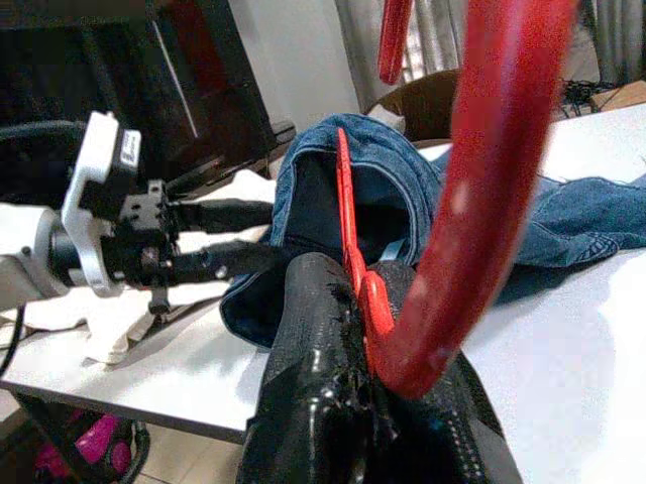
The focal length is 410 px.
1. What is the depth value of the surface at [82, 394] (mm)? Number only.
386
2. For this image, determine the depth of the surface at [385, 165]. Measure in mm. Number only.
235
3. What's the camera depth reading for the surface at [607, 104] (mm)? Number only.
1224
